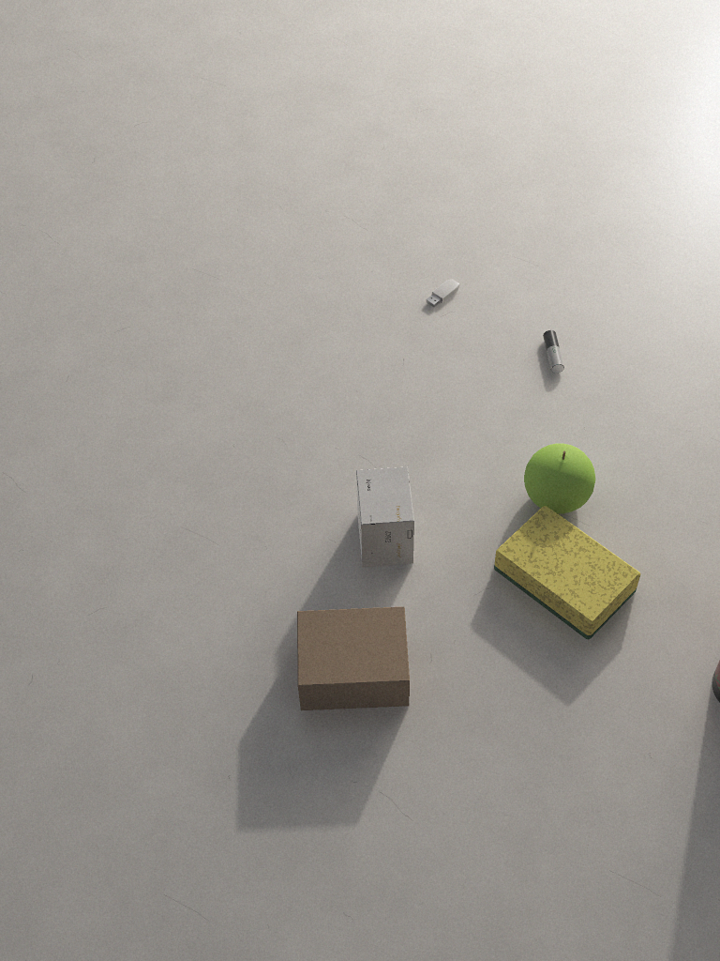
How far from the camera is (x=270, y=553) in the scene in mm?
1203

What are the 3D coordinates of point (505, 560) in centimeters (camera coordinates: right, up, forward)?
(13.5, -7.4, 115.9)

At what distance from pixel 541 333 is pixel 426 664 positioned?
1.401ft

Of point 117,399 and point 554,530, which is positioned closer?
point 554,530

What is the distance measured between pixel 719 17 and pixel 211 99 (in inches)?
27.65

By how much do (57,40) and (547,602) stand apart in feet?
3.523

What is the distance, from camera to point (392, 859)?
3.355 ft

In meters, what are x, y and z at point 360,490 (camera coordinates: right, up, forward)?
(0.000, -0.009, 1.157)

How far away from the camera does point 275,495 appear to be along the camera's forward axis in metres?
1.244

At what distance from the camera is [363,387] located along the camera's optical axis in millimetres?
1327

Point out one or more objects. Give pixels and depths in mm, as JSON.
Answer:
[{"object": "box", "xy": [352, 658], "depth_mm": 1080}, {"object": "sponge", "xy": [566, 572], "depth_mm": 1148}]

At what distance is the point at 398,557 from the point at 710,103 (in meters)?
0.806

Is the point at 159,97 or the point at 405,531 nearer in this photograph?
the point at 405,531

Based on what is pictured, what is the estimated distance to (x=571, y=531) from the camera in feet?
3.854

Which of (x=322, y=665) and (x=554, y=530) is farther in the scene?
(x=554, y=530)

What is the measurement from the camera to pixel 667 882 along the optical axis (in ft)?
3.305

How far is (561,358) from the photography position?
1.328 metres

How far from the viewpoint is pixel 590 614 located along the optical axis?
3.678 feet
